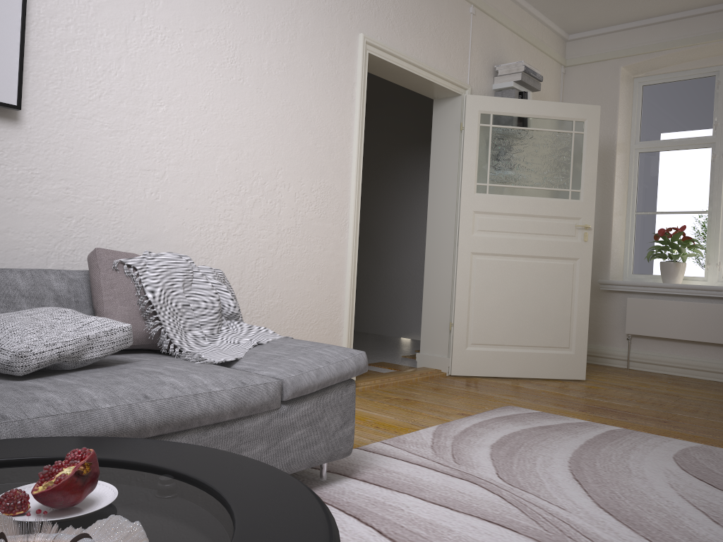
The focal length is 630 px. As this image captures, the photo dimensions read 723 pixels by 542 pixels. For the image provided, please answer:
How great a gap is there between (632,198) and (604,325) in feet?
4.29

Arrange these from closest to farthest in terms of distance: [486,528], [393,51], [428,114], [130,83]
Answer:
1. [486,528]
2. [130,83]
3. [393,51]
4. [428,114]

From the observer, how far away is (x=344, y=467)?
249 cm

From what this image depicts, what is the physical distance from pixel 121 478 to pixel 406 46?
379 cm

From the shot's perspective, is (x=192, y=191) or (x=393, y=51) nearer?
(x=192, y=191)

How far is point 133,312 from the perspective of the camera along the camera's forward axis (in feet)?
7.52

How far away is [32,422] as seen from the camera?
1.46 meters

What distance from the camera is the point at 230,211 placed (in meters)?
3.24

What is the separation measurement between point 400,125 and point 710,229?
11.9 feet

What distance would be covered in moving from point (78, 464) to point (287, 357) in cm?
134

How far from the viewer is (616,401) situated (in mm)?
4175

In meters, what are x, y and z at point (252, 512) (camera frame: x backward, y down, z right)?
(-0.93, 0.36, -0.20)

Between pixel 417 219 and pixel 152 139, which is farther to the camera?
pixel 417 219

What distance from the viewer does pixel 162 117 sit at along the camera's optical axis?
9.59ft

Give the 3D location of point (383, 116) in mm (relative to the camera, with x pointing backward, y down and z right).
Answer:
(-7751, -1929, -44)

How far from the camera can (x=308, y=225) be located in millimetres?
3662

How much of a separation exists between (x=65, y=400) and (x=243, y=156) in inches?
76.6

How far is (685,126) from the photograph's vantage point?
5.90m

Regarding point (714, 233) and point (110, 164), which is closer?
point (110, 164)

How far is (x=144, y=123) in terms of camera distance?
2852 mm

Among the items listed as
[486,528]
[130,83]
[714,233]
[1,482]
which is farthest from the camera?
[714,233]

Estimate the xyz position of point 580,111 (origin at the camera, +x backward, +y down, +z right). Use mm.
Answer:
(-4878, -1247, 1514)

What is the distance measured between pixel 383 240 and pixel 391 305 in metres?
0.81
